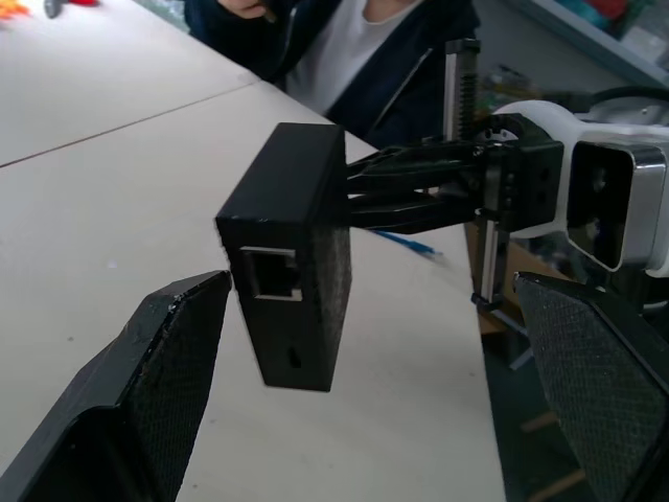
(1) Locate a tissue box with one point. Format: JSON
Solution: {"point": null}
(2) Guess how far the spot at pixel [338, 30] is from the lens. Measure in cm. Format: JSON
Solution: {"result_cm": 72.1}
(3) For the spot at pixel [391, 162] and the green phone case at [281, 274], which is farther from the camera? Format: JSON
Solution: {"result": null}
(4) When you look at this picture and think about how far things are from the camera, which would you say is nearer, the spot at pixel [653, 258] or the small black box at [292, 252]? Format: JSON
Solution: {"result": "small black box at [292, 252]"}
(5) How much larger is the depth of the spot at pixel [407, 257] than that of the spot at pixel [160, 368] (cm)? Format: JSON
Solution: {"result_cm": 37.3}
